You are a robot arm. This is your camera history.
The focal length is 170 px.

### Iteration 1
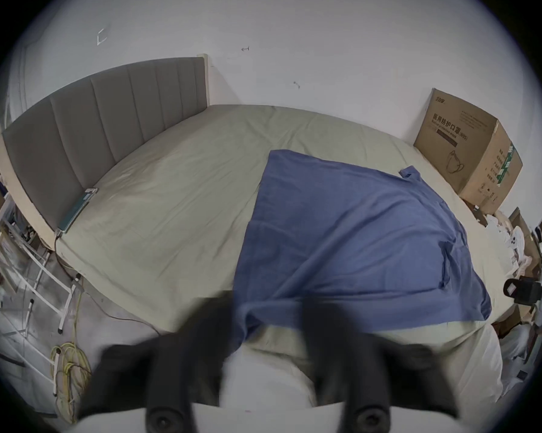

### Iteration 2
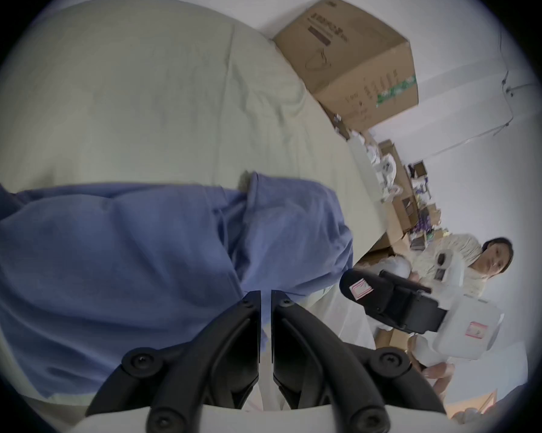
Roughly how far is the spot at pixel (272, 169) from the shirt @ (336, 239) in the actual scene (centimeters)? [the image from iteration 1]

22.9

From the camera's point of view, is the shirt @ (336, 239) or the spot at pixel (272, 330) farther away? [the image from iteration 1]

shirt @ (336, 239)

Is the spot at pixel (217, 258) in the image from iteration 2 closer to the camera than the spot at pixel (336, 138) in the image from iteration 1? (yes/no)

yes

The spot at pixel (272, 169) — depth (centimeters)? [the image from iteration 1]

40.9

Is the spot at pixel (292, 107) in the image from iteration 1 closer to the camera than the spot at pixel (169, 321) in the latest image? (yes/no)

no

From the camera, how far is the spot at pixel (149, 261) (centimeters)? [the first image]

21.7

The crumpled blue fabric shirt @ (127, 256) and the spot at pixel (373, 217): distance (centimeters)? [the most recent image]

68.9

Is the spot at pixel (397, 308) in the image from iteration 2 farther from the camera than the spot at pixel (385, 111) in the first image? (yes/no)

no

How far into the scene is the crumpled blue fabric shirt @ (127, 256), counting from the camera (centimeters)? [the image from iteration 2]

9.5

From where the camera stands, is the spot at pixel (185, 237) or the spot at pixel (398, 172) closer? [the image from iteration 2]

spot at pixel (185, 237)

